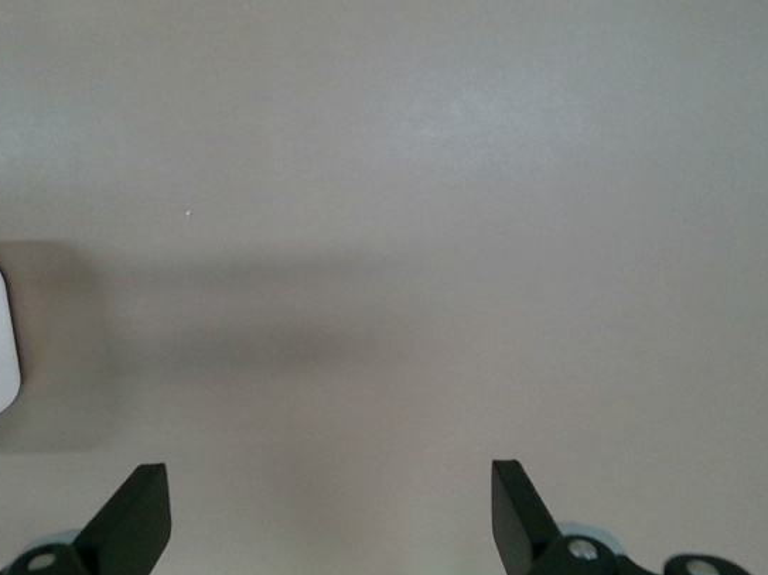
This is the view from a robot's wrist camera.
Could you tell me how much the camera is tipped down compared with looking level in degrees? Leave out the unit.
78
